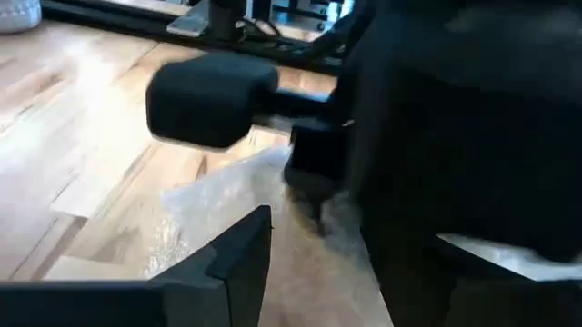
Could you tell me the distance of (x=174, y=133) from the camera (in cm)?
10.5

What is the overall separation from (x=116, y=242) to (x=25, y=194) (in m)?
0.09

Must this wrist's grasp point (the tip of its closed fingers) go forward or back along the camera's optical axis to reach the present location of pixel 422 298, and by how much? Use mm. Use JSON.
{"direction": "back", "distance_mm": 42}

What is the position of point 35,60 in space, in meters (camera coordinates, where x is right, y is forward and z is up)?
(-0.324, 0.365, 0.134)

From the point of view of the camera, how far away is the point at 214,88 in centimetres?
10.0

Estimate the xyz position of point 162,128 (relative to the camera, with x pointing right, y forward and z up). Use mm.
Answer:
(-47, 105, 14)

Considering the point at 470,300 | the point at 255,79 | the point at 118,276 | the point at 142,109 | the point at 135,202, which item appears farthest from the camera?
the point at 142,109

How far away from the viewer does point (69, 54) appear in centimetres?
38.7

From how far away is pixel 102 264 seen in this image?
0.20 meters

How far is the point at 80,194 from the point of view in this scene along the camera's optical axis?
235mm

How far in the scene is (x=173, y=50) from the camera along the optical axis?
0.44 meters

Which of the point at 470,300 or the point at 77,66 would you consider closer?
the point at 470,300

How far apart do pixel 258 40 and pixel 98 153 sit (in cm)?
30.5

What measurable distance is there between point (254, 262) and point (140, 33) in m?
0.50

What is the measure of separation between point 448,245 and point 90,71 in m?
0.44

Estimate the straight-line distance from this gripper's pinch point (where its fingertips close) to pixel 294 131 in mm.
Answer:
34

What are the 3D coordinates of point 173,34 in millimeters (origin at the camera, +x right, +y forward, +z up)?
(-184, 447, 204)

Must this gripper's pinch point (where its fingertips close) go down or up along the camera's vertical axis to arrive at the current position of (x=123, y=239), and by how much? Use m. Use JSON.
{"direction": "down", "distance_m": 0.034}

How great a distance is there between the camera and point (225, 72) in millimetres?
104

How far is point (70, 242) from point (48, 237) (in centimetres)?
1.6

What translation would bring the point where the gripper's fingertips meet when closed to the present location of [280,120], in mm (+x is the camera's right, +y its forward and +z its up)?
(-16, 15, 39)

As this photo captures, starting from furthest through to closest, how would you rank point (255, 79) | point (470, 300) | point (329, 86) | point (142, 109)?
1. point (329, 86)
2. point (142, 109)
3. point (255, 79)
4. point (470, 300)

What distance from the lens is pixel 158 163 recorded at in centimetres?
27.3

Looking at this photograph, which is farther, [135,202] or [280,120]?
[135,202]

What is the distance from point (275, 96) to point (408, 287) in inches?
3.33

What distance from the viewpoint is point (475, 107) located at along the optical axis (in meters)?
0.05
